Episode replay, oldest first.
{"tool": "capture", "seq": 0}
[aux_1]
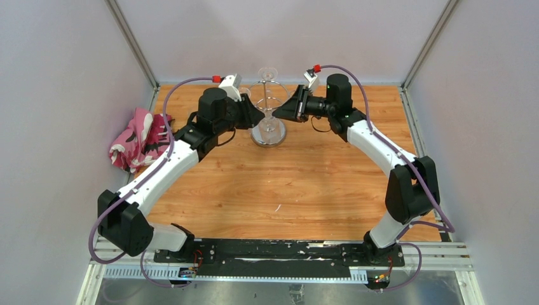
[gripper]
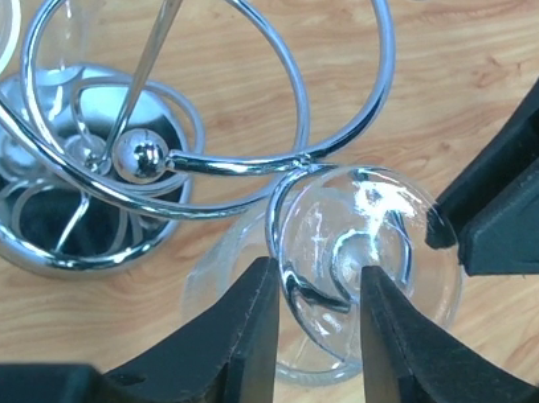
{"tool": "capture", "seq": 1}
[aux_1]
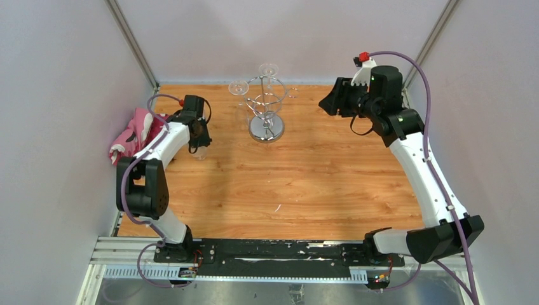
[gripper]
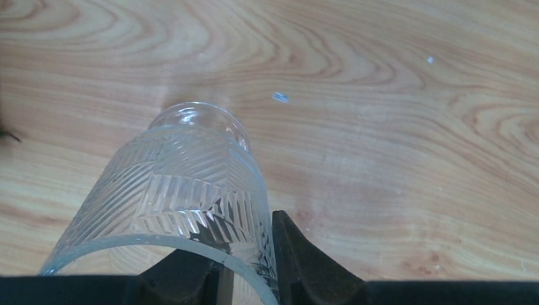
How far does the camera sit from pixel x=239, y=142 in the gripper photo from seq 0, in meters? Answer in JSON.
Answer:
{"answer_m": 0.450}
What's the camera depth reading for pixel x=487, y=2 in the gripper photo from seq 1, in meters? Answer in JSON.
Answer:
{"answer_m": 0.201}
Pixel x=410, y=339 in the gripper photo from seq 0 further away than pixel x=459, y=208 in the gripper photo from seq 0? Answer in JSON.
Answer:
{"answer": false}
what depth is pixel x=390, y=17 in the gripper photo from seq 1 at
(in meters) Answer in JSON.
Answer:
{"answer_m": 0.201}
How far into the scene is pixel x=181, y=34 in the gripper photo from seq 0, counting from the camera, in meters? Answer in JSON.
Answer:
{"answer_m": 0.455}
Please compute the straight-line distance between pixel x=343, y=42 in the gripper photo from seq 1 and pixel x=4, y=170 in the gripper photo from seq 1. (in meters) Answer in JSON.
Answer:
{"answer_m": 0.205}
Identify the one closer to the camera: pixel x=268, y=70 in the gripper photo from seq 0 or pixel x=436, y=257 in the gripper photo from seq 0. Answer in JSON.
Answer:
{"answer": "pixel x=436, y=257 in the gripper photo from seq 0"}
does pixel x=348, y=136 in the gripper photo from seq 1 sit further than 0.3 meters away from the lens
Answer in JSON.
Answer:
{"answer": false}
